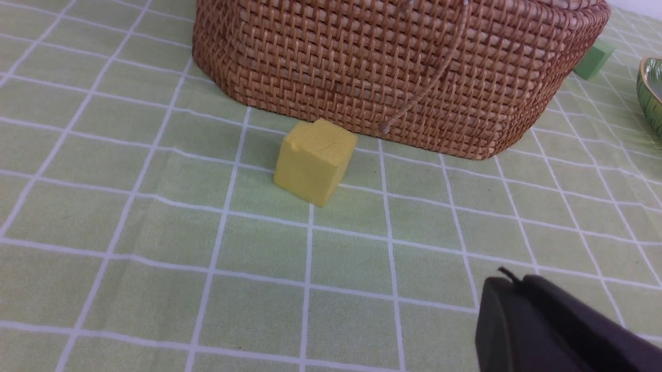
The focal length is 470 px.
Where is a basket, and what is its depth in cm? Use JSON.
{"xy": [393, 67], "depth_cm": 28.2}
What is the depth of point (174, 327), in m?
0.199
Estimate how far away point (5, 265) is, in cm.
19.4
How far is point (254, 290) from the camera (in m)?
0.224
